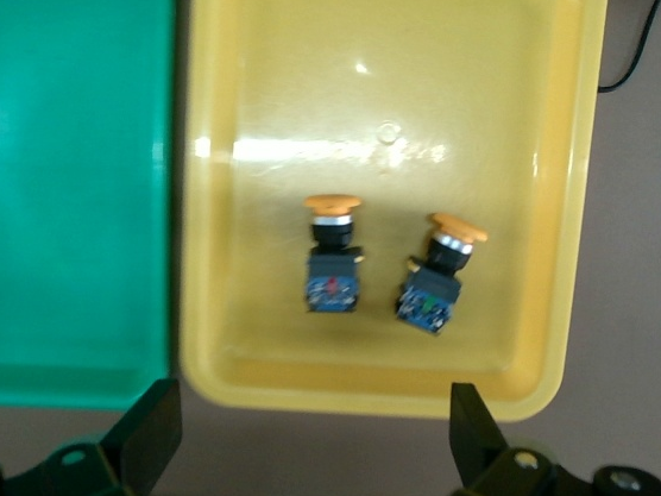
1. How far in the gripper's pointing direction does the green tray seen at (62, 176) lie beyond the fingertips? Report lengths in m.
0.173 metres
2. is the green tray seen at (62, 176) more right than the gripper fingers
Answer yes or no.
no
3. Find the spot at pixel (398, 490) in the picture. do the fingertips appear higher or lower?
higher
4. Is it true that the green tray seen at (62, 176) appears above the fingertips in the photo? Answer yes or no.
yes
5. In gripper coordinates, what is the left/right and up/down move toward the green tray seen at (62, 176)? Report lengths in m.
0.193 metres left and 0.076 metres up
